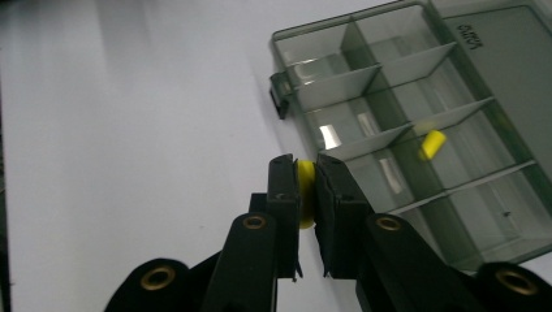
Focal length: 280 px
The distance between the lens and the spot at (383, 16) is 22.4 centimeters.
The segment joining the open compartment box at (363, 39) and the spot at (251, 52) has a length of 9.7 centimeters.
From where the picture was taken, the spot at (83, 298) is about 18.8 centimeters away.
Relative to the spot at (503, 256), the spot at (231, 48) is further back by 7.3 centimeters.
A string stretched from the spot at (383, 16) to the spot at (352, 298) would measure 21.3 centimeters.
Looking through the camera, the open compartment box at (363, 39) is about 20.8 centimeters away.
Measured from the camera, the spot at (396, 157) is 21.5 centimeters away.
From where the picture was taken, the spot at (251, 52) is about 25.2 centimeters away.
